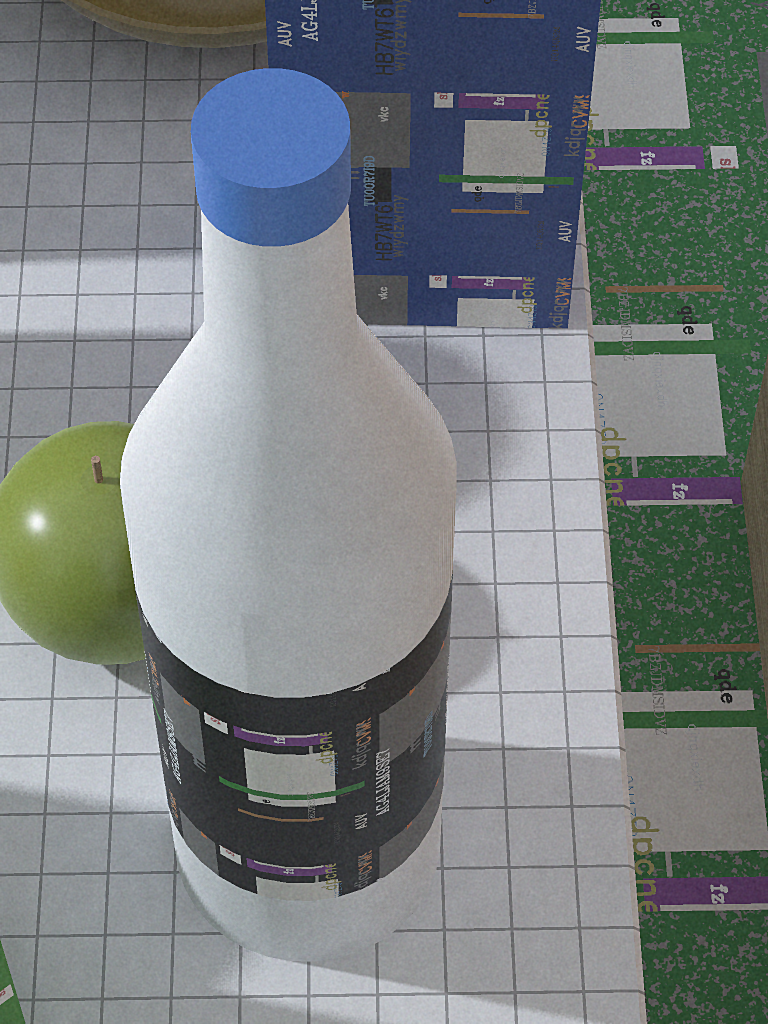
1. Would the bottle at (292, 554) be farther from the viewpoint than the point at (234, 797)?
no
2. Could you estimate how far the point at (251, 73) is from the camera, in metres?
0.487
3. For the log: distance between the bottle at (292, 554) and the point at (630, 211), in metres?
1.424
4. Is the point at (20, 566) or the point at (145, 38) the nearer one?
point at (20, 566)
